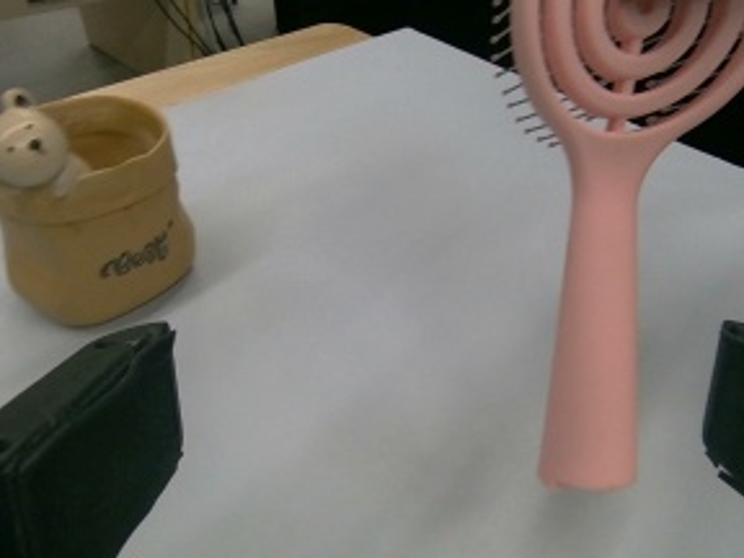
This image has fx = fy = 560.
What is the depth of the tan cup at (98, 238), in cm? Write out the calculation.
Real size ~ 10.0 cm
Edge pixels: (57, 102), (121, 315)
Size in the image = sqrt((121 - 57)**2 + (315 - 102)**2) = 222 px
Depth = focal length * real size / size in the image = 560 * 10.0 / 222 = 25.2 cm
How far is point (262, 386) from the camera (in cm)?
24.8
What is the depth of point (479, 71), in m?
0.519
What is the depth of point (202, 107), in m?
0.421
